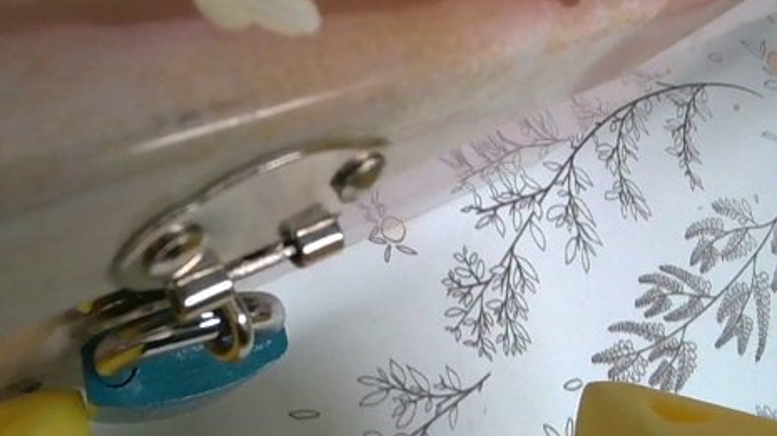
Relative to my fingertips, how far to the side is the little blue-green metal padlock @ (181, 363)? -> 2.1 cm left
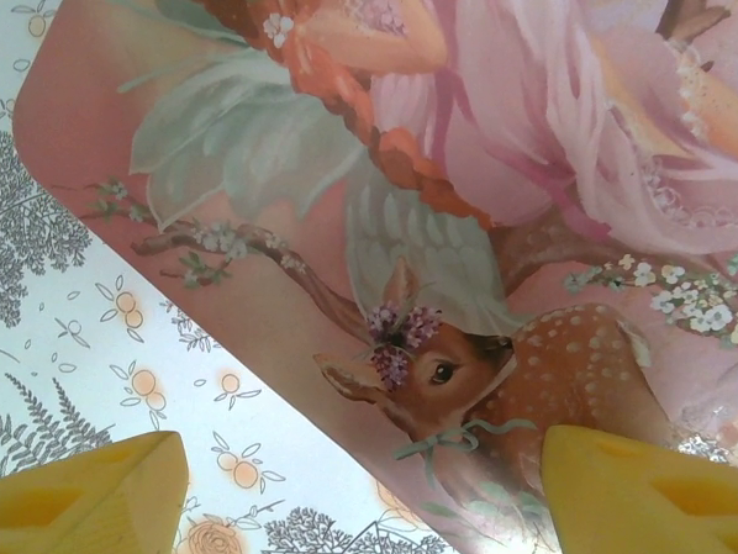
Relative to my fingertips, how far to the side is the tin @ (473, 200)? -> 2.1 cm right
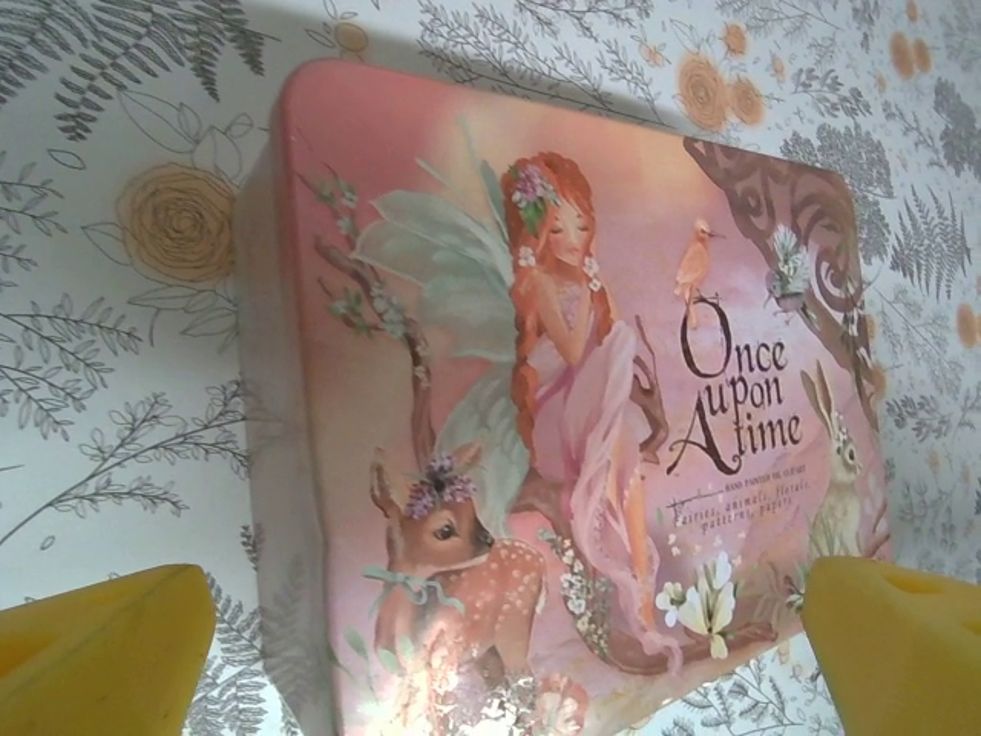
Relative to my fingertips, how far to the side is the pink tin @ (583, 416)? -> 2.2 cm right
